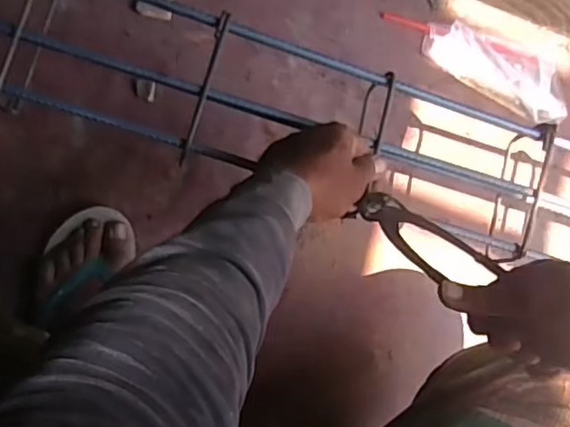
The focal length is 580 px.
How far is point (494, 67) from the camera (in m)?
0.795
